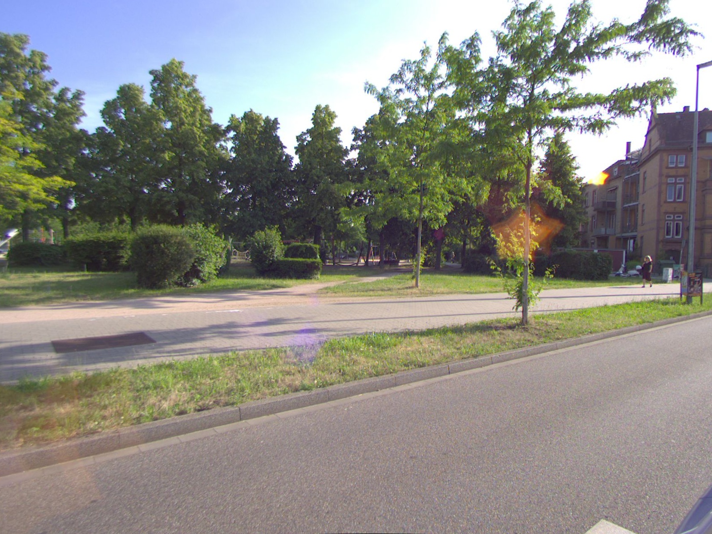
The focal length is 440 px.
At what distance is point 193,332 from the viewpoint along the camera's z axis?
298 inches

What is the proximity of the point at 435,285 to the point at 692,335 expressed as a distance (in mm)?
10395

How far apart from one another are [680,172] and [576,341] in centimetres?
4744

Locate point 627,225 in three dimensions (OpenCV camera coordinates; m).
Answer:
(37.88, -5.55, 59.97)

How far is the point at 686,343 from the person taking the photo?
832 centimetres

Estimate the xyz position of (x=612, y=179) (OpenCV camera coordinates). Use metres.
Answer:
(37.86, -12.40, 63.64)

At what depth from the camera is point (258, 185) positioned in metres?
29.9

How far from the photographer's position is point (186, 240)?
602 inches

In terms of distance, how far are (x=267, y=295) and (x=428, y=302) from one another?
4.95 metres

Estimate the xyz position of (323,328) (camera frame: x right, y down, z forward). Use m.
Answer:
(-0.60, 1.10, 8.26)

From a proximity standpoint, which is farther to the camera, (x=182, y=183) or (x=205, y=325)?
(x=182, y=183)

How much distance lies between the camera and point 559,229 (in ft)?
114

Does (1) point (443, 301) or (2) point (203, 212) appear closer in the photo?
(1) point (443, 301)

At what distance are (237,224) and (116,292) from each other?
16842 millimetres

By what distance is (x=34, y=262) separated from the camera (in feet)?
81.5

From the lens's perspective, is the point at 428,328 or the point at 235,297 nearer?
the point at 428,328

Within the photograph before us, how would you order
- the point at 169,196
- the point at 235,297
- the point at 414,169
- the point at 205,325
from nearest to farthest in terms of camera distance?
the point at 205,325 < the point at 235,297 < the point at 414,169 < the point at 169,196

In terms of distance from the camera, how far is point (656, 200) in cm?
4667

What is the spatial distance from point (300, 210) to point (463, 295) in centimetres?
2571

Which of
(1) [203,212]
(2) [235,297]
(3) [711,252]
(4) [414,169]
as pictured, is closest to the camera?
(2) [235,297]

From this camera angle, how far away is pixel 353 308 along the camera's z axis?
1091 cm

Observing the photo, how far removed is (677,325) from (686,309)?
269cm

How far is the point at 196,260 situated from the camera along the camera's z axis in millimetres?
16605
